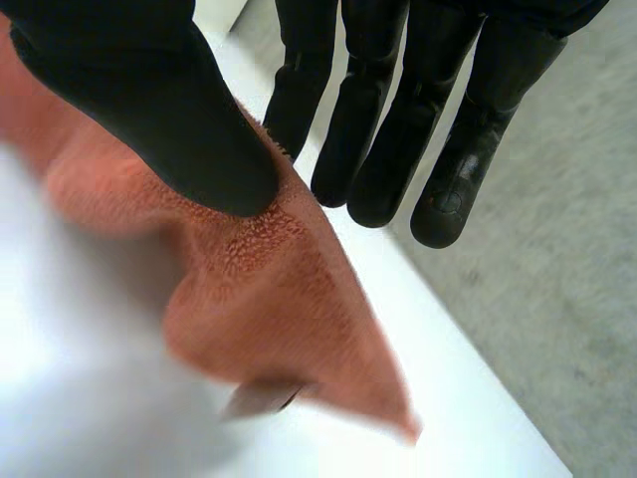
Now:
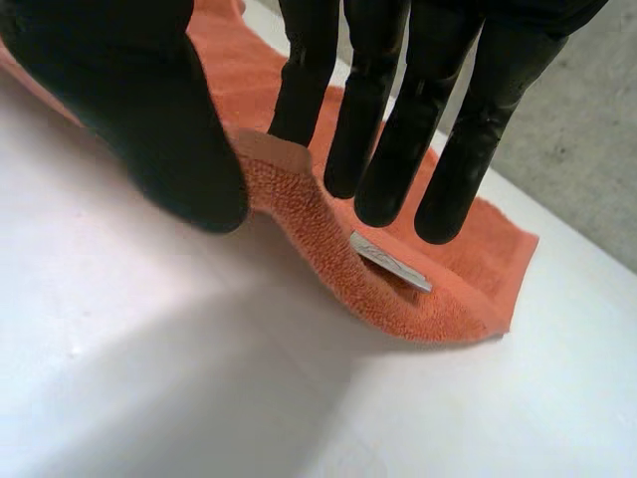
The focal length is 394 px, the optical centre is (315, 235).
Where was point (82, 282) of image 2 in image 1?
[27, 372]
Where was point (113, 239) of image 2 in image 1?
[63, 332]
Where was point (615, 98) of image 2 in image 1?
[521, 247]
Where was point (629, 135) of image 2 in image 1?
[526, 280]
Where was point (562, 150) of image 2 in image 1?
[475, 277]
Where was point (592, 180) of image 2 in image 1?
[493, 308]
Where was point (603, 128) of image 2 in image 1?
[509, 269]
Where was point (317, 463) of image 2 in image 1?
out of view
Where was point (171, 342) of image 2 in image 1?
[87, 434]
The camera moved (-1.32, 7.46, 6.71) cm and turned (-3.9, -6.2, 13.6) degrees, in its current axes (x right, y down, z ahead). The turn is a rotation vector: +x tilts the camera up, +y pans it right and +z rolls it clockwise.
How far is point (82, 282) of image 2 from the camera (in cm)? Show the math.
In image 1: (27, 372)
Lens distortion: small
With the camera's turn undone = (27, 372) rotated by (3.9, 6.2, -13.6) degrees = (126, 388)
Parallax in y = 388 − 282 = 106 px
Pixels from centre = 388 − 235 = 153 px
Depth = (focal length × move down − pixels from centre × move ahead) ÷ parallax = (394 × 7.46 − 153 × 6.71) ÷ 106 = (2939.24 − 1026.63) ÷ 106 = 1912.61 ÷ 106 = 18.0 cm
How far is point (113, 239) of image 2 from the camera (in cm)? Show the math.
In image 1: (63, 332)
Lens distortion: small
With the camera's turn undone = (63, 332) rotated by (3.9, 6.2, -13.6) degrees = (147, 347)
Parallax in y = 347 − 239 = 108 px
Pixels from centre = 347 − 235 = 112 px
Depth = (focal length × move down − pixels from centre × move ahead) ÷ parallax = (394 × 7.46 − 112 × 6.71) ÷ 108 = (2939.24 − 751.52) ÷ 108 = 2187.72 ÷ 108 = 20.3 cm
